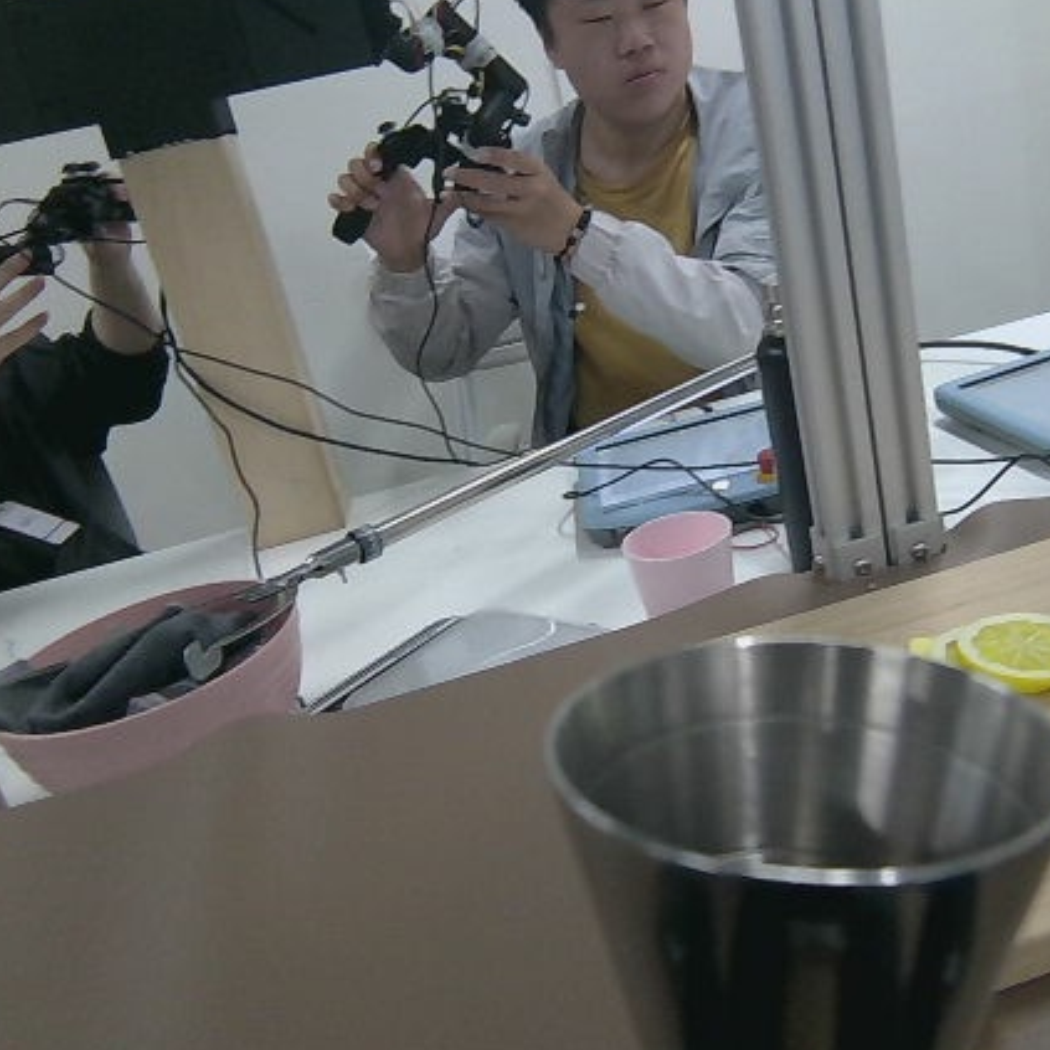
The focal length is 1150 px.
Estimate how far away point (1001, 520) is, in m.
0.646
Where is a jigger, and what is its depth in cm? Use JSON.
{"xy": [822, 932], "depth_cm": 17.1}
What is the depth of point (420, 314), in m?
1.382
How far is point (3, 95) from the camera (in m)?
1.005
